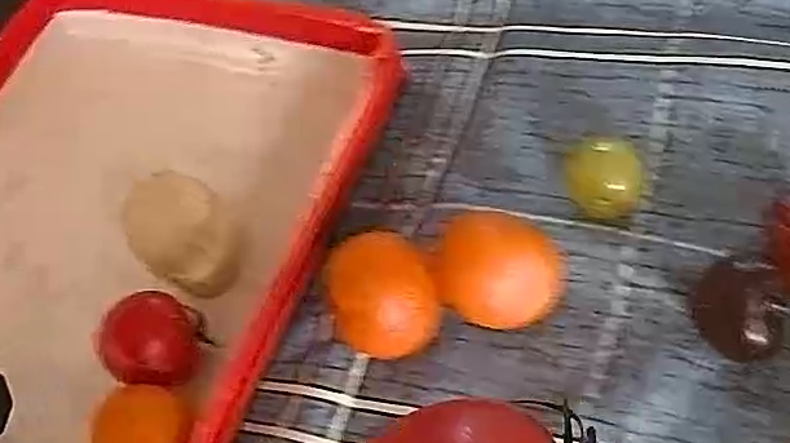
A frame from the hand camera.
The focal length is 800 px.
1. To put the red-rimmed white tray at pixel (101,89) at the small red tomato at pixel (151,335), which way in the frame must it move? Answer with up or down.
down
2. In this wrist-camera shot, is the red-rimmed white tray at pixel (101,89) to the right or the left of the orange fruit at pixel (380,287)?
left
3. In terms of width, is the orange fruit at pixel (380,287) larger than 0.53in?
yes
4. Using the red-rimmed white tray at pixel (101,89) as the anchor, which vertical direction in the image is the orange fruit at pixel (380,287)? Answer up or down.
down
